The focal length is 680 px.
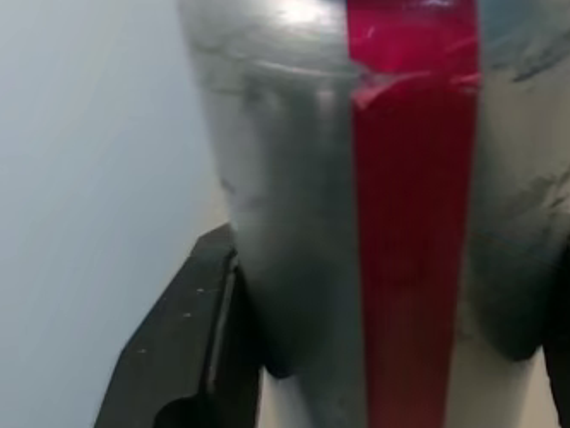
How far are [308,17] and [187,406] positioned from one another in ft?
0.153

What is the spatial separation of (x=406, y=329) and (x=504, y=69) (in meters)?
0.037

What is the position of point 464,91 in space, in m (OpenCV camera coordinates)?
(0.018, -0.012, 0.065)

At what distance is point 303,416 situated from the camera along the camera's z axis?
0.109 metres

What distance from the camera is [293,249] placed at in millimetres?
84

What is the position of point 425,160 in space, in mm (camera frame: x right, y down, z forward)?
(15, -6, 70)

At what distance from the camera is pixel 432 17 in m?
0.063

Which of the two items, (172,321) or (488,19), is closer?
(488,19)

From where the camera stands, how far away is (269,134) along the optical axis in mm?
74

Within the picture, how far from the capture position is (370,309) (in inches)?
3.38

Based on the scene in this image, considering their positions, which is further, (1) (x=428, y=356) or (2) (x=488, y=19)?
(1) (x=428, y=356)

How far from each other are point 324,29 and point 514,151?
2.4cm

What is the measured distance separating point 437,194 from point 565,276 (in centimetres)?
3.5

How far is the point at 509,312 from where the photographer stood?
0.091m

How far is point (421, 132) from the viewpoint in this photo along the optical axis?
2.67 inches

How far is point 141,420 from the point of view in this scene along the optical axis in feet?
0.258

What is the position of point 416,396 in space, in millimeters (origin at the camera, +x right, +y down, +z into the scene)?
(19, 26, 96)

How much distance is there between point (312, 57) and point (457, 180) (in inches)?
0.81

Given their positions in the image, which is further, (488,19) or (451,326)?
(451,326)

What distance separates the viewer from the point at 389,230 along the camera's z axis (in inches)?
3.02
